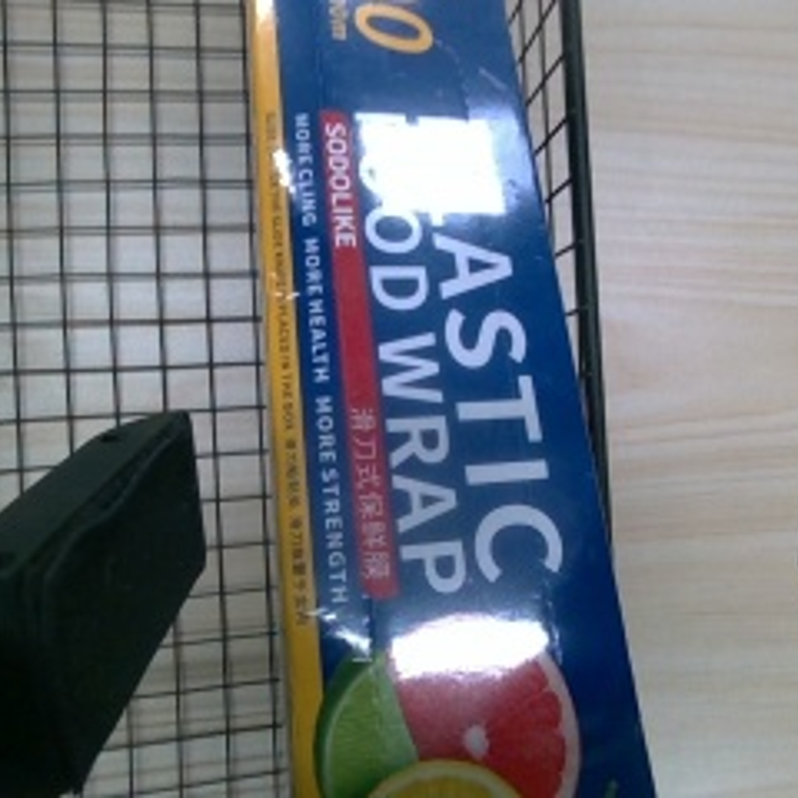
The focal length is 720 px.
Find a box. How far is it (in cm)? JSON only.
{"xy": [460, 673], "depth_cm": 10.2}
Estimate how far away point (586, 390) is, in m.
0.141
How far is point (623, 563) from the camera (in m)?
0.225
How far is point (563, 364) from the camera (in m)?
0.121
